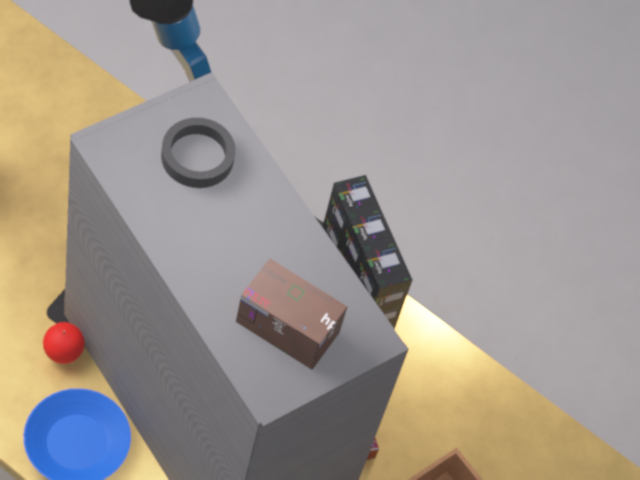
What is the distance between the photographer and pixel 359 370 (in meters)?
2.399

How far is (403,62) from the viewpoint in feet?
13.994

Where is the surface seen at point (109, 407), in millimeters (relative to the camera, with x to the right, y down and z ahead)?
(-327, 260, 2862)

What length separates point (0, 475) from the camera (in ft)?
11.864

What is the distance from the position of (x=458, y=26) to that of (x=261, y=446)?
6.973 feet

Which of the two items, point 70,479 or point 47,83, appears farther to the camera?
point 47,83

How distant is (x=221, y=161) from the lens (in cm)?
253.6

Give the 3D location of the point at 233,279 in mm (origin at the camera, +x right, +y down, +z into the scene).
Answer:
(-115, 52, 2444)

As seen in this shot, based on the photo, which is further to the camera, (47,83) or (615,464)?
(47,83)

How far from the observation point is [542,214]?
4.102 meters

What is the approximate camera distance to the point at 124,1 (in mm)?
4247

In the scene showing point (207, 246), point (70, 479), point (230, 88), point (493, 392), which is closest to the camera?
point (207, 246)

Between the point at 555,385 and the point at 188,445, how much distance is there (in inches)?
55.37

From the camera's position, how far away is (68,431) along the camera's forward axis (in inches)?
112.12

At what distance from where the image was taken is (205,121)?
8.324 ft

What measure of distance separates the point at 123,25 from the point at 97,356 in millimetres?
1489

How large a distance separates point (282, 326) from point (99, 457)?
60.8 centimetres
